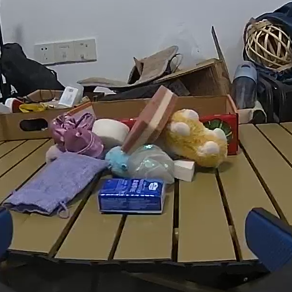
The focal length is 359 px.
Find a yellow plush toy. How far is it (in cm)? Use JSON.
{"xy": [194, 142], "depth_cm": 49.9}
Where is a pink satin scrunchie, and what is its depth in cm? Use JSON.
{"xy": [62, 125], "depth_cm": 57.4}
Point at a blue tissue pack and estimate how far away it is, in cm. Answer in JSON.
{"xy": [132, 195], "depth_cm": 40.4}
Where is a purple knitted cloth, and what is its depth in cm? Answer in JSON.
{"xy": [57, 183], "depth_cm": 45.1}
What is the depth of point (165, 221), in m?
0.382
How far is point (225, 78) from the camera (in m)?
0.974
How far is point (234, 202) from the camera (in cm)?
40.6
